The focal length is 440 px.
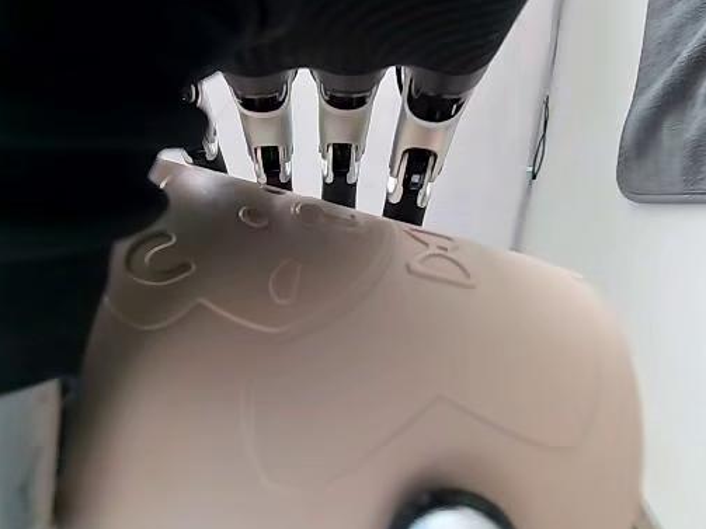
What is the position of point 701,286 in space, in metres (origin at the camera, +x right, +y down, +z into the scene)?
(0.224, 0.015, 0.314)

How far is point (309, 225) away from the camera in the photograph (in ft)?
0.33

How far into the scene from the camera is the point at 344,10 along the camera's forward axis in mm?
67

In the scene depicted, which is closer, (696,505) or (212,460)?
(212,460)

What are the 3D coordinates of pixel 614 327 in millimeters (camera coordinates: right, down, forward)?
(54, 13, 100)

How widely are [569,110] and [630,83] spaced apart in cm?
16.0

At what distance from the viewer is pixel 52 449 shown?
6.2 centimetres

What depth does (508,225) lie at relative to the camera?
75.5cm

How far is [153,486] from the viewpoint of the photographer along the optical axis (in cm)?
6.9

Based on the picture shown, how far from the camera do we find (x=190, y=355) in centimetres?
7.9

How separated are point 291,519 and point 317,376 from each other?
2.3 cm

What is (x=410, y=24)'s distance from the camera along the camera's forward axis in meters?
0.07

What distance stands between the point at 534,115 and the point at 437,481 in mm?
717

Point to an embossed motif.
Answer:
(282, 258)

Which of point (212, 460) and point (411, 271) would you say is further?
point (411, 271)

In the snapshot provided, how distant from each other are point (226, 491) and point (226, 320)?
1.16 inches

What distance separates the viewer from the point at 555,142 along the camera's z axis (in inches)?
24.72

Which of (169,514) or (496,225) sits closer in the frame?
(169,514)
